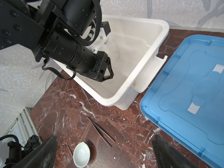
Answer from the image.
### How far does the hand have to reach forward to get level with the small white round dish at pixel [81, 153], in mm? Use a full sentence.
The gripper's remaining advance to be level with the small white round dish at pixel [81, 153] is 132 millimetres.

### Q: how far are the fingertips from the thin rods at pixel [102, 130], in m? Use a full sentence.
The straight-line distance between the gripper tips and the thin rods at pixel [102, 130] is 0.274 metres.

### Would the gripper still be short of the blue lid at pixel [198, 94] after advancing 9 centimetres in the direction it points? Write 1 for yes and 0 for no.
1

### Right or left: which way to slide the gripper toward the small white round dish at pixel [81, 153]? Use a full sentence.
Aligning the TCP with the small white round dish at pixel [81, 153] requires a shift to the left.

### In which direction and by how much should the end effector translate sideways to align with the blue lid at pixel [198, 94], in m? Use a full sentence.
To line the gripper up with the blue lid at pixel [198, 94], it needs to move 0.277 metres to the right.

